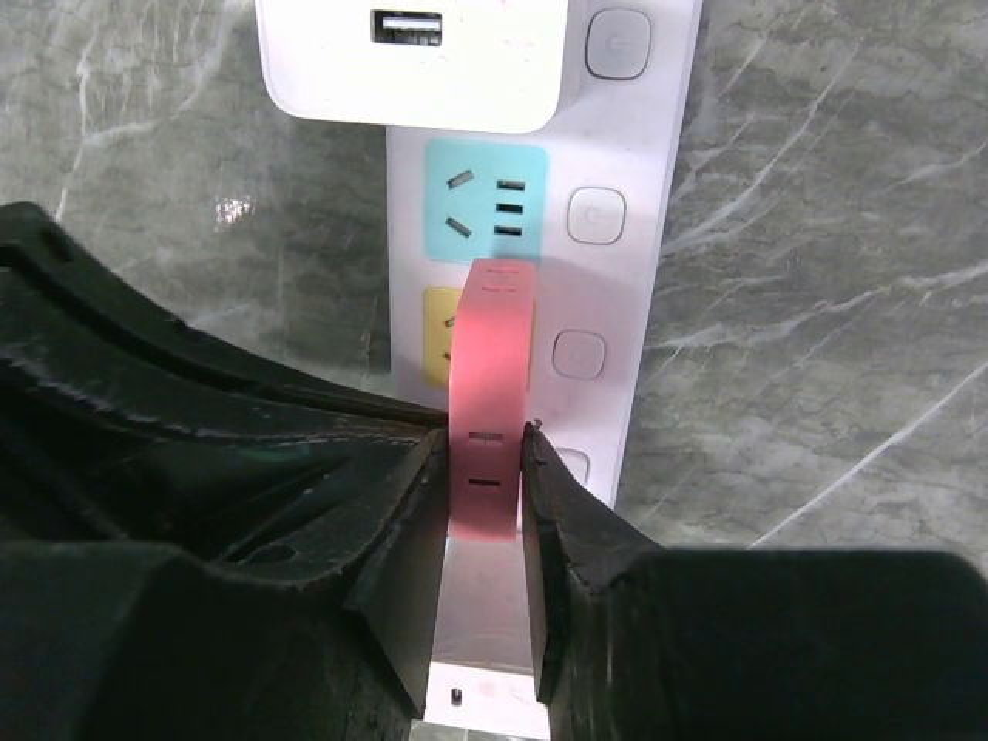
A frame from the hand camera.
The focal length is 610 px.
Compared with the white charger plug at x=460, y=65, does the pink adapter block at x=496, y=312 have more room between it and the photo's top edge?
yes
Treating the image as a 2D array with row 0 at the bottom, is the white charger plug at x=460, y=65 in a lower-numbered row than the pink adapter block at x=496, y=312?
no
